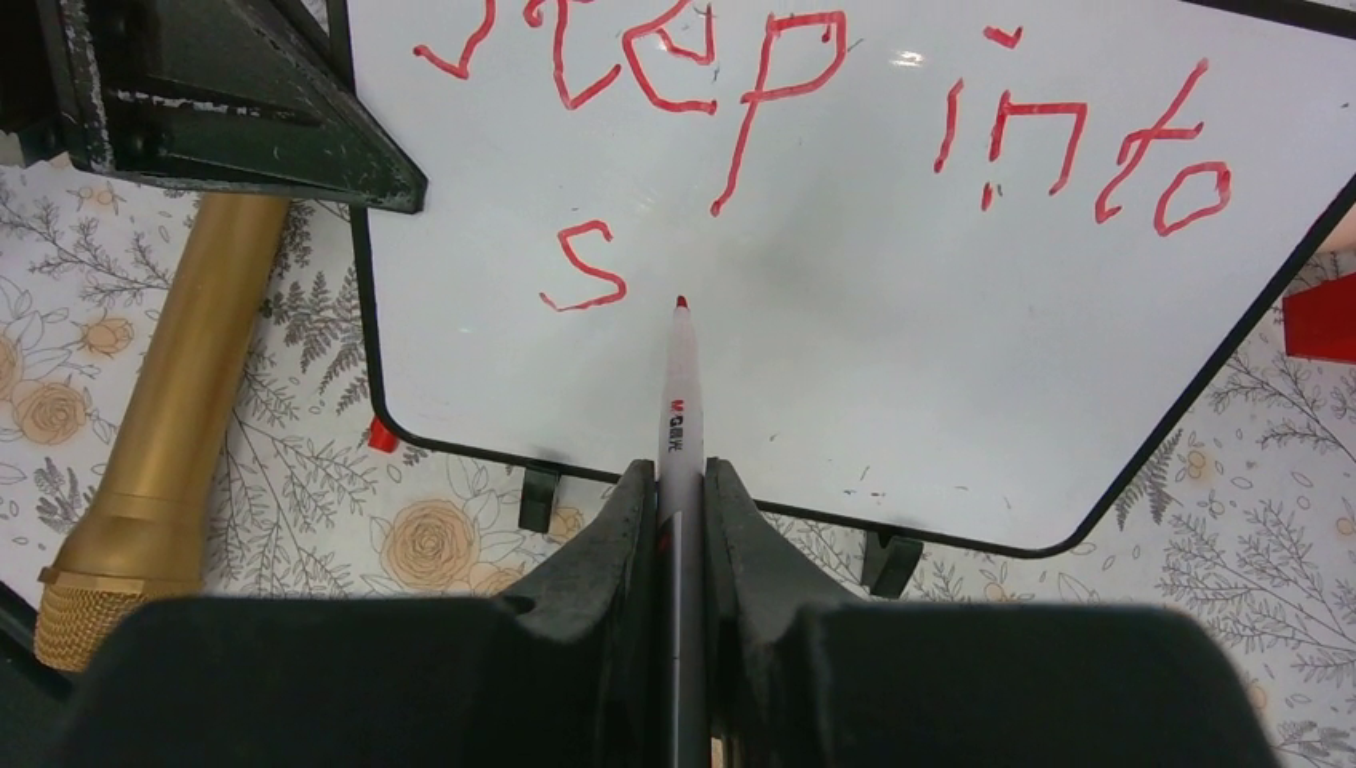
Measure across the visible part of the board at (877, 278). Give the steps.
True size ~ 30.6 cm
Endpoints: (360, 278), (1291, 278)
Apparent size = 1291 - 360 = 931 px
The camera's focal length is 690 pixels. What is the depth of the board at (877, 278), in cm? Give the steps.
Depth = focal length * true size / apparent size = 690 * 30.6 / 931 = 22.7 cm
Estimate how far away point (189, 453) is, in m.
0.272
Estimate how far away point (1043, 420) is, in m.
0.256
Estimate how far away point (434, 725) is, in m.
0.031
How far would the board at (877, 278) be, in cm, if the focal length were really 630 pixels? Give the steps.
Depth = focal length * true size / apparent size = 630 * 30.6 / 931 = 20.7 cm
